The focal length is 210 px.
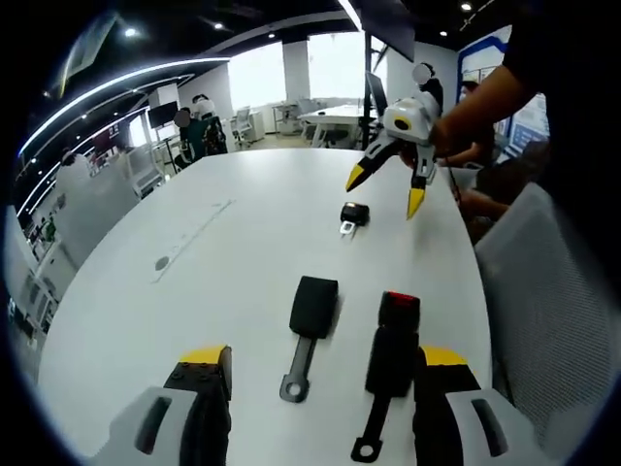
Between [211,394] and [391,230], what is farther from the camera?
[391,230]

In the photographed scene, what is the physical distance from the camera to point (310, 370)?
0.204 meters

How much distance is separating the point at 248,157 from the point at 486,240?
846 mm

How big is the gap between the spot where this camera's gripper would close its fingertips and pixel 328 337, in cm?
12.8

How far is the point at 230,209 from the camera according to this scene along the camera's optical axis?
1.513 ft

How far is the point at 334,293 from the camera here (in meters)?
0.247

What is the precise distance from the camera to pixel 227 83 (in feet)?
11.255

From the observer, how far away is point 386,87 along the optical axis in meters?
2.886

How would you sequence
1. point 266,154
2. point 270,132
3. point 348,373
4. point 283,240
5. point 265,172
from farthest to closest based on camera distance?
point 270,132
point 266,154
point 265,172
point 283,240
point 348,373

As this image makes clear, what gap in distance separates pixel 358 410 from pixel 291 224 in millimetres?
331

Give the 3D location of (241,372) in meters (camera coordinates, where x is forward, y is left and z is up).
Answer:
(0.201, 0.095, -0.150)

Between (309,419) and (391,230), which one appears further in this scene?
(391,230)

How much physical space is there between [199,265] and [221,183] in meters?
0.363

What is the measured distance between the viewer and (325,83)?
320.4 centimetres

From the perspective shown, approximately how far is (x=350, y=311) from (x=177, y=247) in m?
0.386

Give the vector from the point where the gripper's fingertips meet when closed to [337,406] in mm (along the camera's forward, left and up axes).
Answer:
(55, -14, -110)

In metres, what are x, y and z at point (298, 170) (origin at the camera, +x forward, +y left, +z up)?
(0.597, 0.068, 0.237)

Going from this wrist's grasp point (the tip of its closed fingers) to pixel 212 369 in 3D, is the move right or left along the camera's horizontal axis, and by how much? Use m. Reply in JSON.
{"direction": "left", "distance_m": 0.052}

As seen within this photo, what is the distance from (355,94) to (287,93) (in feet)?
4.807

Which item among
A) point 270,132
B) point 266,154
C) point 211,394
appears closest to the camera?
point 211,394

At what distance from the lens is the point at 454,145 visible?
0.902ft

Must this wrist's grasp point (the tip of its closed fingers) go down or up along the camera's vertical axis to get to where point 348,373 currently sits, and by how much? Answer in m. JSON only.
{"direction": "down", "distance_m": 0.082}

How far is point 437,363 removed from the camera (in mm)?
77

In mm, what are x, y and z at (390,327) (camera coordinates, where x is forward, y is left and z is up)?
(209, -79, -90)

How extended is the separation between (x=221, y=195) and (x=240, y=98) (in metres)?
4.940

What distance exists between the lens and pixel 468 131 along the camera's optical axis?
0.809 feet

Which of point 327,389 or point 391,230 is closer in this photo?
point 327,389
